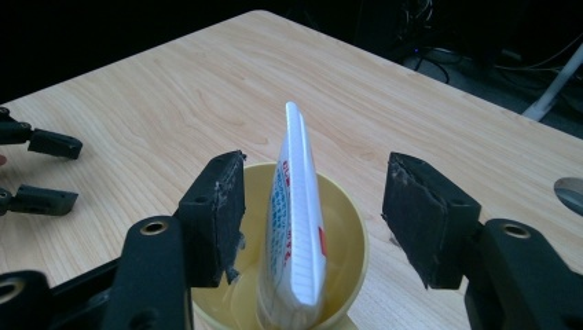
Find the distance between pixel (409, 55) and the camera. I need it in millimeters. 1611
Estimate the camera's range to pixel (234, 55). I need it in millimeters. 440
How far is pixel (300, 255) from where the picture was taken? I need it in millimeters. 64
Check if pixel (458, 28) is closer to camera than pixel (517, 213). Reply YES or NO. NO.
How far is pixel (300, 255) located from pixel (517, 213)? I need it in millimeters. 269
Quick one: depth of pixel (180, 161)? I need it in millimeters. 300
